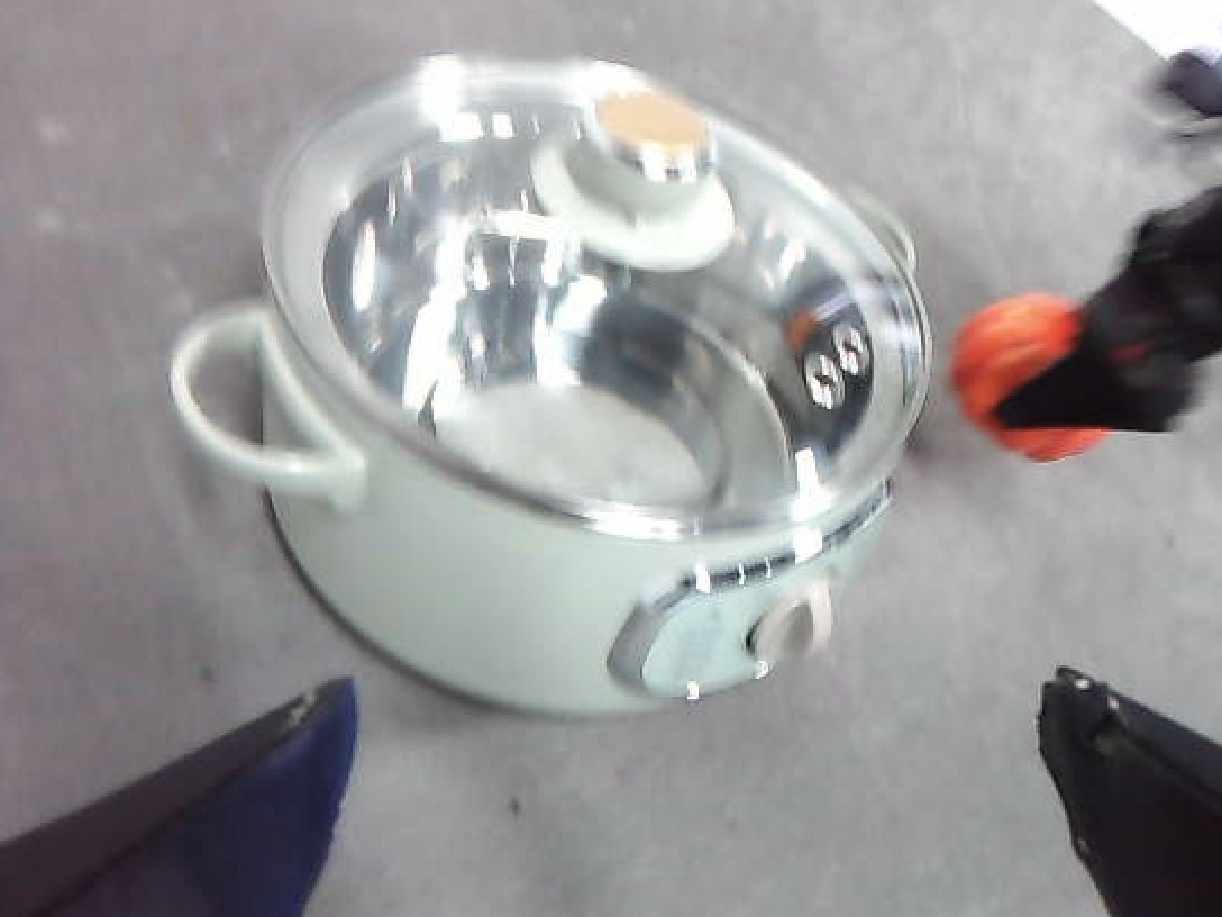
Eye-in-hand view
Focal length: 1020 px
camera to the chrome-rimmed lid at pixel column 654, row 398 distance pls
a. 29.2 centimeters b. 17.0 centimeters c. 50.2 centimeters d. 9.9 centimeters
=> c. 50.2 centimeters
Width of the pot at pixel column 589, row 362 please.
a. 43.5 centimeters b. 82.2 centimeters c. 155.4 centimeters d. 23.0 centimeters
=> d. 23.0 centimeters
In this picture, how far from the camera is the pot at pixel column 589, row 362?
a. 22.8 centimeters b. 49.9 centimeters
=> b. 49.9 centimeters
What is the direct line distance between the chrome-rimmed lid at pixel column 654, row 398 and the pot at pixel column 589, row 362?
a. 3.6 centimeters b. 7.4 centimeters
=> a. 3.6 centimeters
